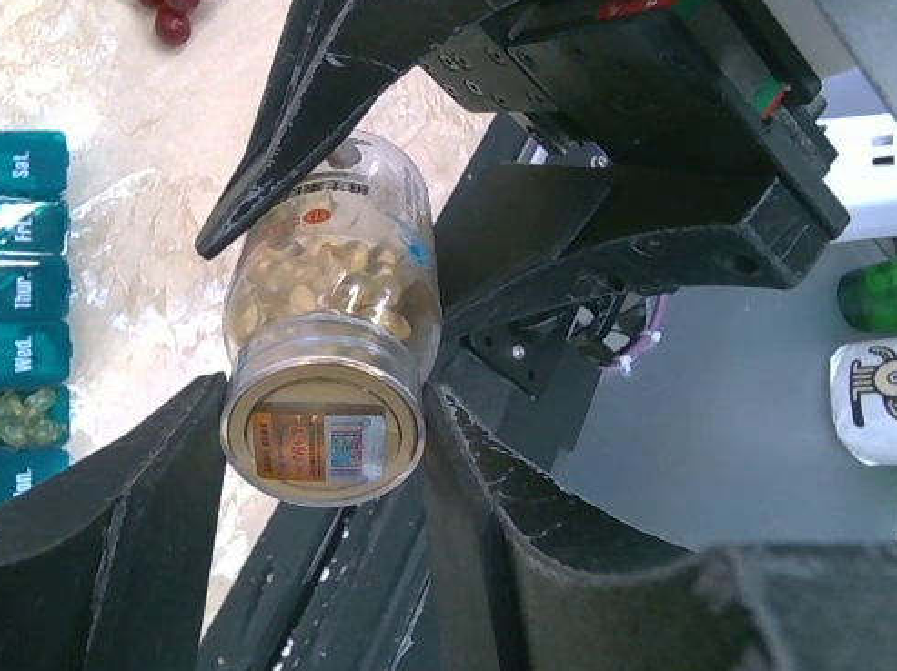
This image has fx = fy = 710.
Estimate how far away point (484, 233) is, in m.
0.194
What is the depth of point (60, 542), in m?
0.066
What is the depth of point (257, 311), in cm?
15.0
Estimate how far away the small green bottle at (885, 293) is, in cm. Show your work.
Real span: about 6.5 cm
Opposite edges: (885, 262), (885, 331)
Span in pixels = 331 - 262 = 69 px
Depth = focal length * real span / span in pixels = 710 * 6.5 / 69 = 66.9 cm
